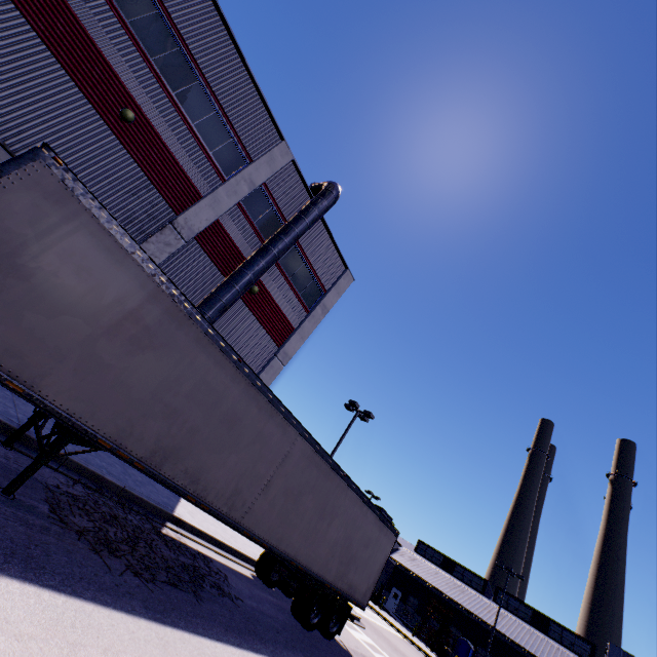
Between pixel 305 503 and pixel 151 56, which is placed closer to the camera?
pixel 305 503

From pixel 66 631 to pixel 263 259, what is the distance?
12.6 metres

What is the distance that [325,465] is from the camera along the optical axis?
31.9 feet

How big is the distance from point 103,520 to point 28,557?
290cm

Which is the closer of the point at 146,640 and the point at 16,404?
the point at 146,640

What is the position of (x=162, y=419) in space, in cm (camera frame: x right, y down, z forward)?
(-321, 176, 636)

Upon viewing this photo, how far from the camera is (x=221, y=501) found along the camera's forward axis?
7.39 metres

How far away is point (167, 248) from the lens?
1305cm

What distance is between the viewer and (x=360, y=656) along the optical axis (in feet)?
37.8

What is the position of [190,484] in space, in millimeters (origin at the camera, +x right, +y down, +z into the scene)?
(-2880, 3244, 6852)

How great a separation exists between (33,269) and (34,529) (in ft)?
12.4

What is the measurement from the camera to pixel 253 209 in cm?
1598

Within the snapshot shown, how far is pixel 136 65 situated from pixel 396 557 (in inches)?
2229

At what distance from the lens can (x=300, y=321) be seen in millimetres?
18781

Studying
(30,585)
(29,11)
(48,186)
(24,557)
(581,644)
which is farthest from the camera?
(581,644)

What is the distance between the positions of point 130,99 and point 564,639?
64.6 meters

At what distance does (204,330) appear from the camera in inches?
267

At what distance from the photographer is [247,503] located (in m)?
7.90

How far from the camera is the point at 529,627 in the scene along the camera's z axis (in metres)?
39.6

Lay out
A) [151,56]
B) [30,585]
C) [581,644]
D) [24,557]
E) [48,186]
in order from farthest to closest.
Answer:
[581,644]
[151,56]
[48,186]
[24,557]
[30,585]

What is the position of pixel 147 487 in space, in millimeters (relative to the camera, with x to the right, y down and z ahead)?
(-5856, 5126, 10617)

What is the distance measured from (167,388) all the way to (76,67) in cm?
1170

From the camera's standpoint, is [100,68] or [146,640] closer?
[146,640]
